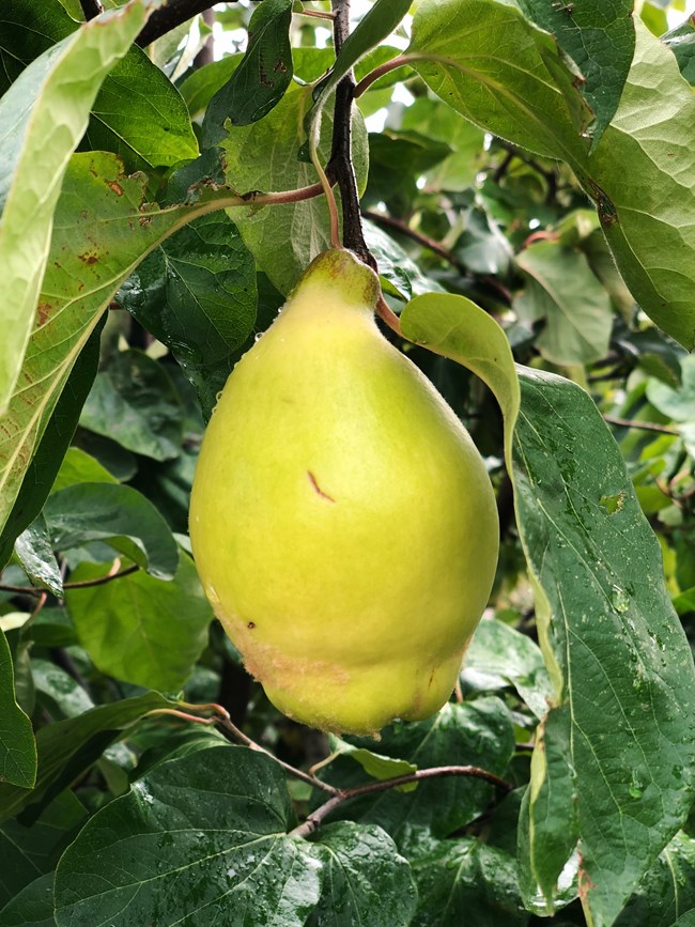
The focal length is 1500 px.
Q1. how far away is the leaf located at 283,171 from the quince fruit located at 340,515
I need it in millimeters. No need to be exact. Leave out the unit.
A1. 132

Q2. Which is more close to camera, the leaf located at 283,171 or the quince fruit located at 340,515?
A2. quince fruit

Q3. Please compare the spot at pixel 493,107 and the spot at pixel 404,628 and say which is nearer to the camera.
A3. spot at pixel 404,628

Q4. What is the depth value of the spot at pixel 428,475? I need it in millimeters. No need to be exact. Leave out the unit.
A4. 324

